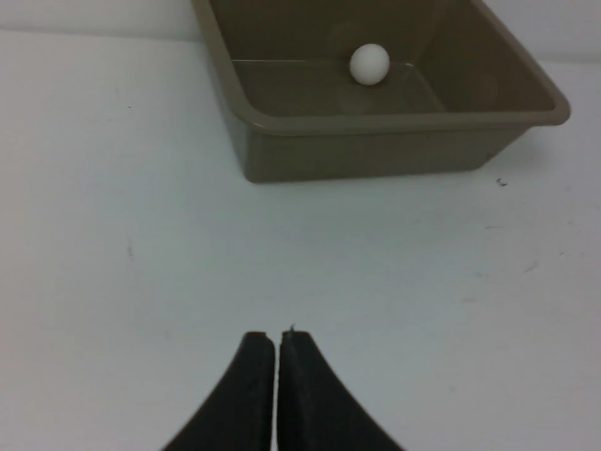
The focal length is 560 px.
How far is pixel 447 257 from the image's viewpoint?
1.592 ft

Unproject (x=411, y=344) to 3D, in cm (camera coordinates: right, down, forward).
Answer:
(8.0, 8.7, 41.5)

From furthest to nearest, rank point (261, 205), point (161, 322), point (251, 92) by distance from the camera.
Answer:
1. point (251, 92)
2. point (261, 205)
3. point (161, 322)

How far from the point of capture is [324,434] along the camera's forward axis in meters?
0.078

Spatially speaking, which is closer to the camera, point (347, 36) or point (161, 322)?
point (161, 322)

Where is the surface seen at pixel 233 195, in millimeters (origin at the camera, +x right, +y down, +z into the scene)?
(-54, -25, 455)

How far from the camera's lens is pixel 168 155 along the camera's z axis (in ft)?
1.508

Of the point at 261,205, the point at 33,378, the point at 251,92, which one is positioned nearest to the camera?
the point at 33,378

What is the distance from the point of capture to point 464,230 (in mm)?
514

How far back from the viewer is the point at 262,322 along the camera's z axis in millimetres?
386

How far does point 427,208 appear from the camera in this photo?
0.517 meters

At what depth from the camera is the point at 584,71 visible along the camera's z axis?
0.796 meters

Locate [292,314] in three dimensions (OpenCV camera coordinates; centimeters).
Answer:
(-0.6, 6.3, 39.9)

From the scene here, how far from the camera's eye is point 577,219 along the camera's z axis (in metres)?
0.577

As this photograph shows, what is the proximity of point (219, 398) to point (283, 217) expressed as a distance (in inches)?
14.60

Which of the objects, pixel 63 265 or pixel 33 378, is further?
pixel 63 265

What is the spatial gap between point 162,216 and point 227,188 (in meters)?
0.063

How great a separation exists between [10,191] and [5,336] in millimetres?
115

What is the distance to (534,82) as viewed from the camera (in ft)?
1.681

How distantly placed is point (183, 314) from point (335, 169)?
182mm

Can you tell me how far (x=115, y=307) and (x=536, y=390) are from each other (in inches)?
12.02

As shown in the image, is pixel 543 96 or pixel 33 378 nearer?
pixel 33 378

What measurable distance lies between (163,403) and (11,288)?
0.393ft
